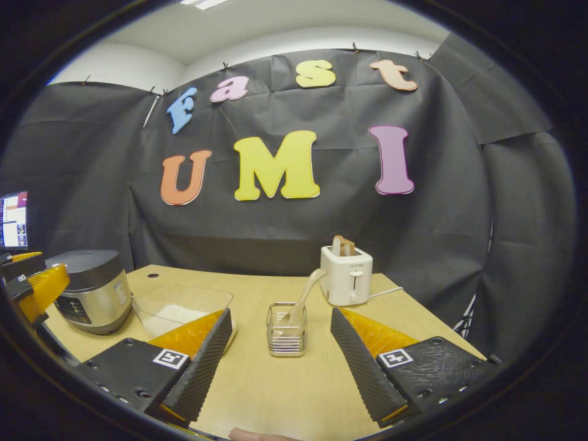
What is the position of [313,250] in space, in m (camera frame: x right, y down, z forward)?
(0.075, 0.126, 0.762)

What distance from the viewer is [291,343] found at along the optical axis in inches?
12.07

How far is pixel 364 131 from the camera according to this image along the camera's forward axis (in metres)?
0.698

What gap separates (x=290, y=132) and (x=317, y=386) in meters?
0.913

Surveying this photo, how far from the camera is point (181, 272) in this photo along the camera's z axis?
80.4 cm

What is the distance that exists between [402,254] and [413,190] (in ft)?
0.926

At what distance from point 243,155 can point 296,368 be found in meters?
0.859

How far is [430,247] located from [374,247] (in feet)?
0.781

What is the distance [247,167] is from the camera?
2.670ft

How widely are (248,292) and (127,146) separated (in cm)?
128.1

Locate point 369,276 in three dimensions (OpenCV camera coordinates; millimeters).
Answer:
(211, 168, 508)

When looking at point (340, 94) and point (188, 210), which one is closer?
point (340, 94)

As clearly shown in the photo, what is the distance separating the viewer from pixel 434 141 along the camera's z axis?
611mm

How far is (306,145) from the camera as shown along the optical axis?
2.483ft

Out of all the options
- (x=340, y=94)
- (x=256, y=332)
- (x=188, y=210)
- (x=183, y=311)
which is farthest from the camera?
(x=188, y=210)

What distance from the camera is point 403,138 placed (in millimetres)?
648

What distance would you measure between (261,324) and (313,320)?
5.20 inches

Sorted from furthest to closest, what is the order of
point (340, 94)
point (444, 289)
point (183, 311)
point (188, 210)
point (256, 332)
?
point (188, 210) → point (340, 94) → point (444, 289) → point (183, 311) → point (256, 332)

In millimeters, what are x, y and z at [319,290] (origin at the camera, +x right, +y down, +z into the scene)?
(92, 270, 660)

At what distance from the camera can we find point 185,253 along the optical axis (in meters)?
0.879

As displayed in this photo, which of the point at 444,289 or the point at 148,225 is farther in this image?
the point at 148,225

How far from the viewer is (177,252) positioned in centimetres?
88.8
